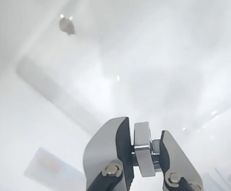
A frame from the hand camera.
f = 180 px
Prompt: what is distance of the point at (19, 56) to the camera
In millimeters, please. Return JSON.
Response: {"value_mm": 170}

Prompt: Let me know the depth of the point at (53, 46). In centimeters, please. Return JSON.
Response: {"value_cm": 16.6}

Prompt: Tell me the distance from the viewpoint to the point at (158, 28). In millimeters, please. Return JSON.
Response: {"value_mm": 156}

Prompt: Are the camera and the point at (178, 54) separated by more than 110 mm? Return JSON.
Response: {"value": true}

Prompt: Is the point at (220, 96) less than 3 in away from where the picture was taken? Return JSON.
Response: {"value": false}

